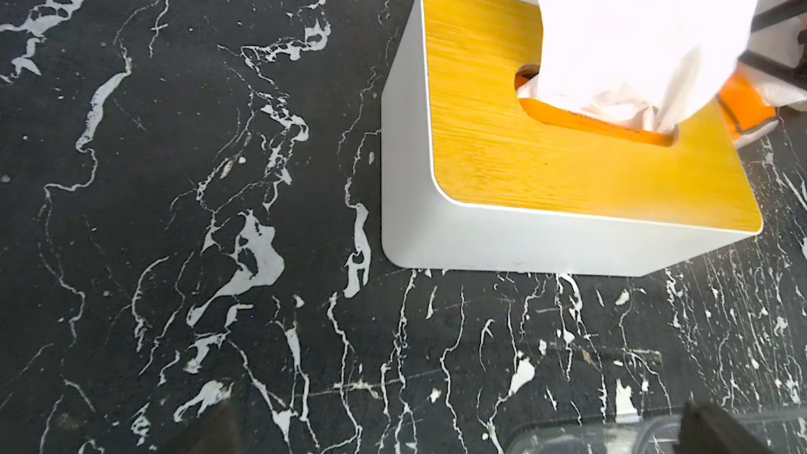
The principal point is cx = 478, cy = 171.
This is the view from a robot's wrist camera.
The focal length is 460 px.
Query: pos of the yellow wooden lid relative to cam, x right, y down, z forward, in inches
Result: 0.8, -0.1, 8.2
